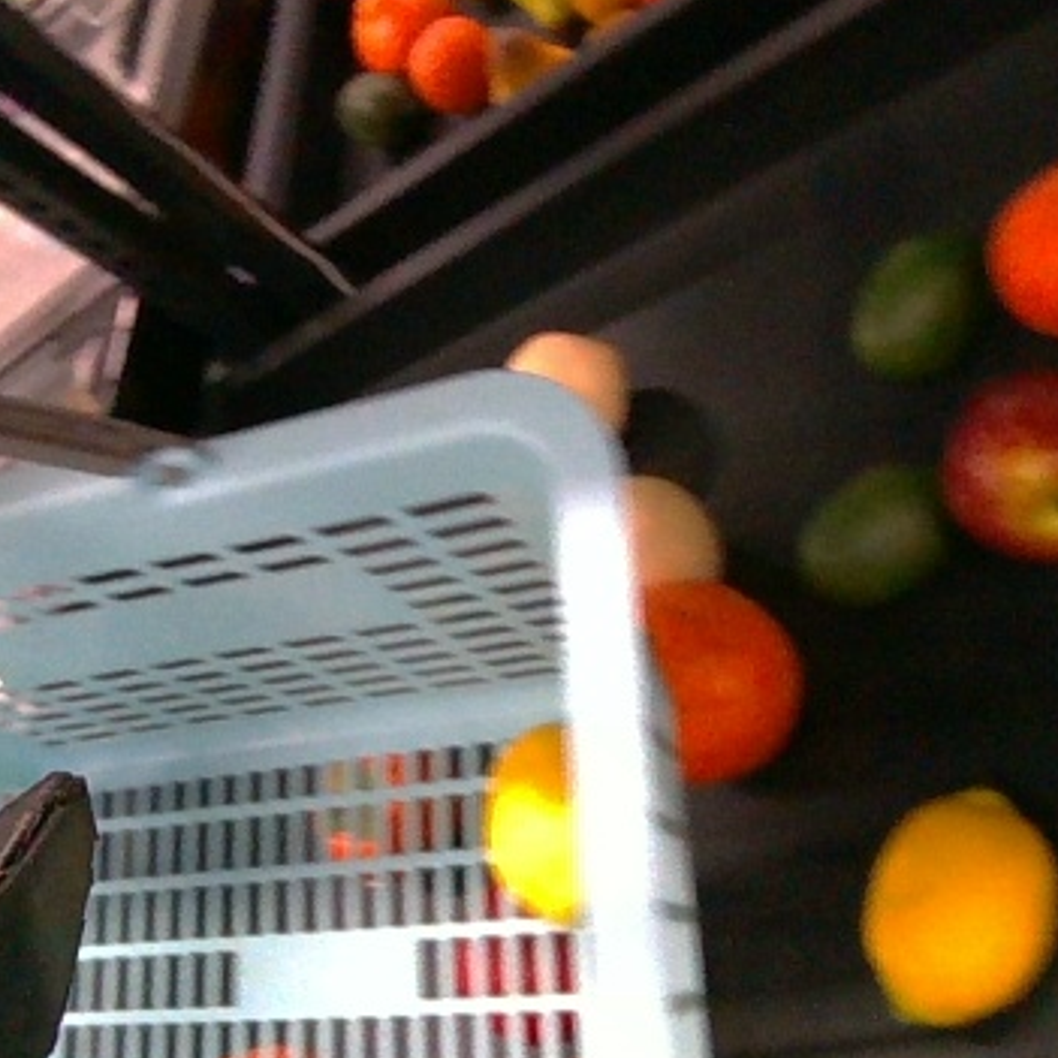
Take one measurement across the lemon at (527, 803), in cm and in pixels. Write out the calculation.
Physical size ~ 6.7 cm
Opposite edges: (523, 738), (536, 915)
Apparent size = sqrt((536 - 523)**2 + (915 - 738)**2) = 177 px
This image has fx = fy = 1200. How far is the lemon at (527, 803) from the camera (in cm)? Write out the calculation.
Distance = focal length * physical size / apparent size = 1200 * 6.7 / 177 = 45.4 cm
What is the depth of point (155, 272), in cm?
86.2
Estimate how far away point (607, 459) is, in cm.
29.2
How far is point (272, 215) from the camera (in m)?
0.905
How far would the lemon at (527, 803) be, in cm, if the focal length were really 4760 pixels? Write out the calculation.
Distance = focal length * physical size / apparent size = 4760 * 6.7 / 177 = 180.2 cm
